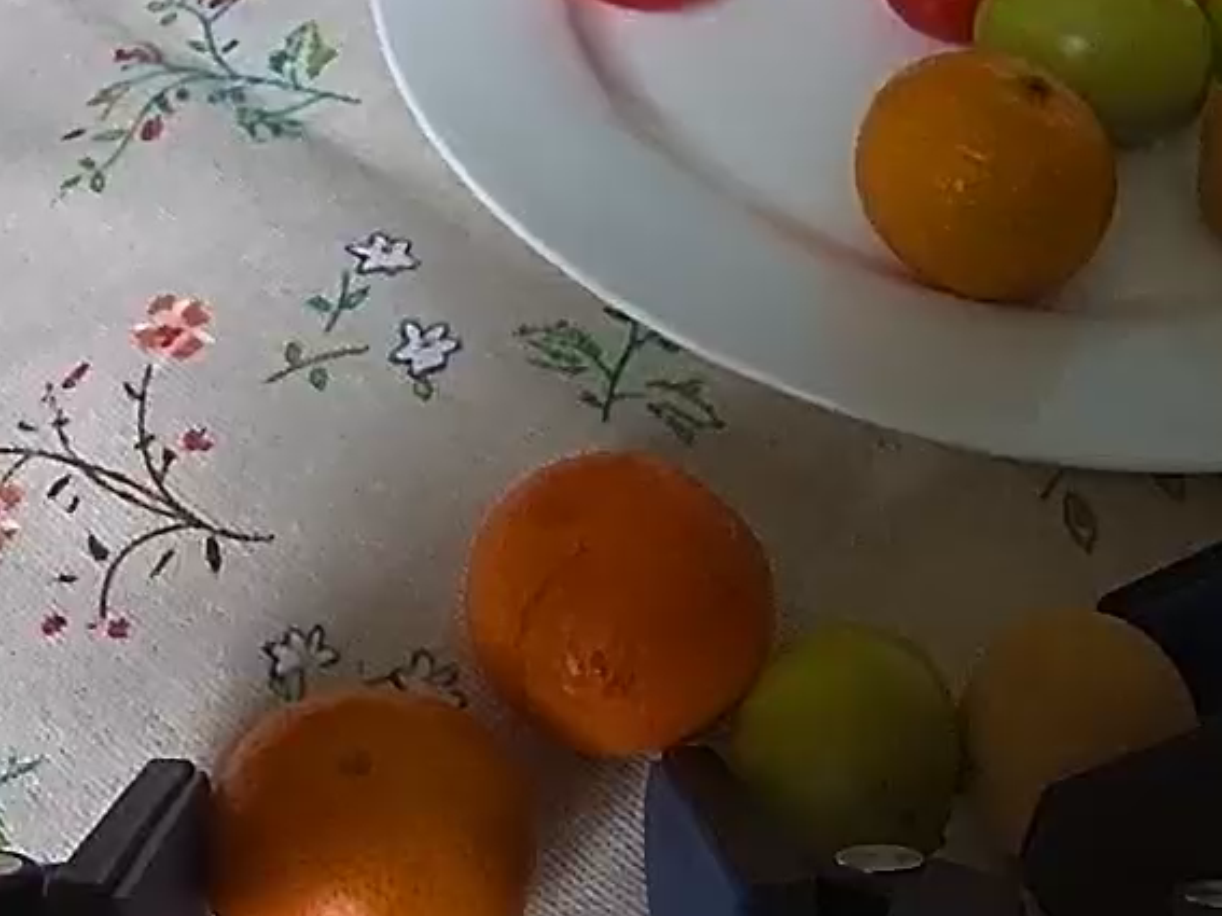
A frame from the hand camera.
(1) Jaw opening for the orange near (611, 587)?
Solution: 0.032 meters.
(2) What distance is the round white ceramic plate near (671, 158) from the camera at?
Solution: 0.225 meters.
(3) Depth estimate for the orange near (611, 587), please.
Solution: 0.160 meters.
